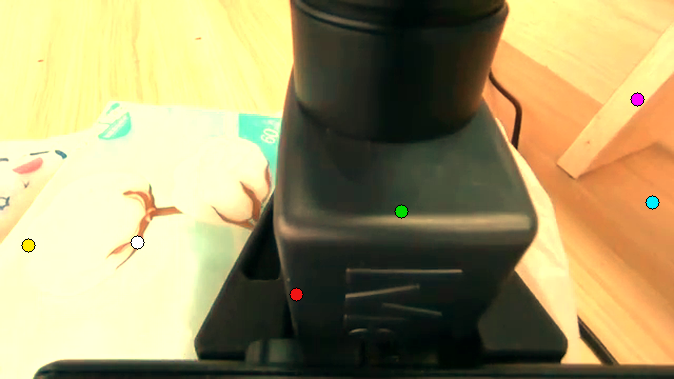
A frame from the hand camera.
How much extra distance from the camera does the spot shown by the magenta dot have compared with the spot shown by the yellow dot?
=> 7.8 cm
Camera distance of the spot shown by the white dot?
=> 11.3 cm
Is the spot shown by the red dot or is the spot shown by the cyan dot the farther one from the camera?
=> the spot shown by the cyan dot
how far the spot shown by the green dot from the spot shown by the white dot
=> 10.0 cm
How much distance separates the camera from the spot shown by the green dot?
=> 5.0 cm
